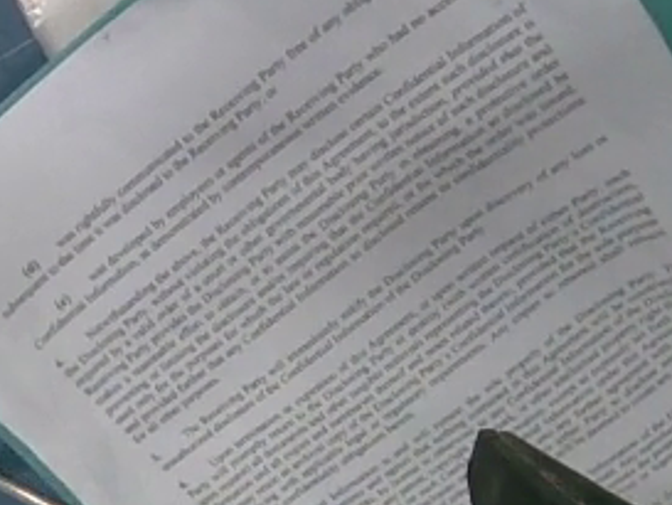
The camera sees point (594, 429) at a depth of 312 millimetres.
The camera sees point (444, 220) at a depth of 286 millimetres.
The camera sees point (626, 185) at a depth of 292 millimetres.
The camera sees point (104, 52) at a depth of 261 millimetres.
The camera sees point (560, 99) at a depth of 282 millimetres.
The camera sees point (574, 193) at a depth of 290 millimetres.
